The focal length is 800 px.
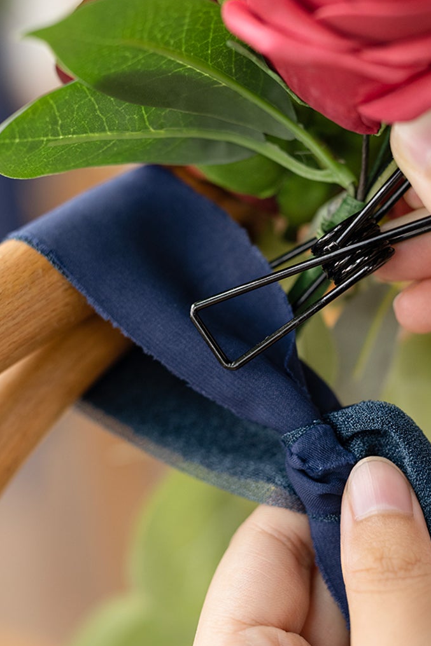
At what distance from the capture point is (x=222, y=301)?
0.96ft

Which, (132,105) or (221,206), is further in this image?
(221,206)

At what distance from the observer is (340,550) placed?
269 mm

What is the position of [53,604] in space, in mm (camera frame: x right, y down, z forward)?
(-202, 352, 989)

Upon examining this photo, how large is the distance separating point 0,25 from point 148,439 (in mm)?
1092

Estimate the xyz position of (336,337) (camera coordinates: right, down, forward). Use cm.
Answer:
(5, 1, 35)

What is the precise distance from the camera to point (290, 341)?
0.94 feet

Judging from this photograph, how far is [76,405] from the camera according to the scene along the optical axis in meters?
0.34

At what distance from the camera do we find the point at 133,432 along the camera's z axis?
329 mm

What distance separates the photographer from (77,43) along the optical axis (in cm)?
21

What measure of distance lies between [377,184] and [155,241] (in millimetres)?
88

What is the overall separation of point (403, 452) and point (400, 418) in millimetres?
13

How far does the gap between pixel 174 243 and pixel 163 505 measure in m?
0.17

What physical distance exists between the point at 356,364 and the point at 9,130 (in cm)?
19

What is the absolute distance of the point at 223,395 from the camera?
0.93ft

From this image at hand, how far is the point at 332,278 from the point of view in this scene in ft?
0.91

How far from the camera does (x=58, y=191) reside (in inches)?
45.1

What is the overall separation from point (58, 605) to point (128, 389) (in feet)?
2.41

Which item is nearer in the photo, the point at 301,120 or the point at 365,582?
the point at 365,582

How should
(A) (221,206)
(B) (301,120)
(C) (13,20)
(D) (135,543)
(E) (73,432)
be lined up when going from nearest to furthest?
(B) (301,120), (A) (221,206), (D) (135,543), (E) (73,432), (C) (13,20)

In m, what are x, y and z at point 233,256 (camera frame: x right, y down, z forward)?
(0.01, -0.03, 0.31)

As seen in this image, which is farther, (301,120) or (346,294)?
(346,294)

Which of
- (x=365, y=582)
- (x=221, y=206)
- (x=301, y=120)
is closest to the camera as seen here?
(x=365, y=582)
